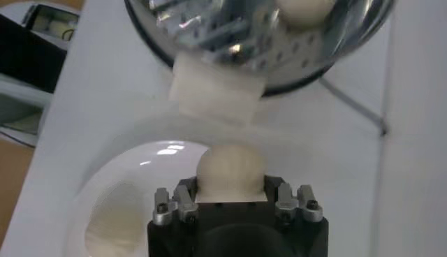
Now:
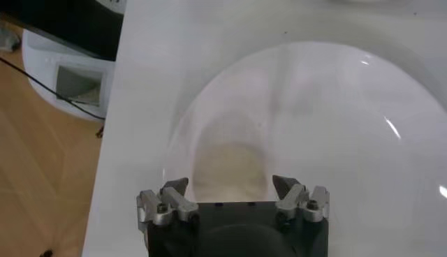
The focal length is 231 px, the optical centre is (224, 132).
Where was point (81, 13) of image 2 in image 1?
[28, 52]
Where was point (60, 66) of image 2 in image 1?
[2, 94]
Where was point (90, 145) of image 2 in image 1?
[24, 168]
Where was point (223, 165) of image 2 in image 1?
[114, 220]
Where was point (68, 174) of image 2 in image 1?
out of view
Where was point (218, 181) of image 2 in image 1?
[110, 232]
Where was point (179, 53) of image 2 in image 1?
[93, 133]
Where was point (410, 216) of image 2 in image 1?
out of view
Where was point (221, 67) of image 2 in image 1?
[122, 146]
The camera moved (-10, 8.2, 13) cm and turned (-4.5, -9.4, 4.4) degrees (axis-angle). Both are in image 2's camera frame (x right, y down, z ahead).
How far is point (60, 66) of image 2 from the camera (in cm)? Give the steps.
Match in image 1: (2, 94)
Lens distortion: small
Without the rotation = (2, 94) rotated by (4.5, 9.4, -4.4) degrees = (61, 95)
Disparity in y = 95 − 66 = 29 px
Pixels from centre = 95 − 132 = -37 px
Depth = (focal length × move down − pixels from centre × move ahead) ÷ disparity = (231 × 8.2 − (-37) × 13) ÷ 29 = (1894.2 − (-481)) ÷ 29 = 2375.2 ÷ 29 = 81.9 cm
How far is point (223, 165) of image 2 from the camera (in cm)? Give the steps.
Match in image 1: (114, 220)
Lens distortion: small
Without the rotation = (114, 220) rotated by (4.5, 9.4, -4.4) degrees = (165, 201)
Disparity in x = 165 − 223 = -58 px
Pixels from centre = 165 − 224 = -59 px
Depth = (focal length × move right − pixels from centre × move ahead) ÷ disparity = (231 × (-10) − (-59) × 13) ÷ (-58) = (-2310 − (-767)) ÷ (-58) = -1543 ÷ (-58) = 26.6 cm
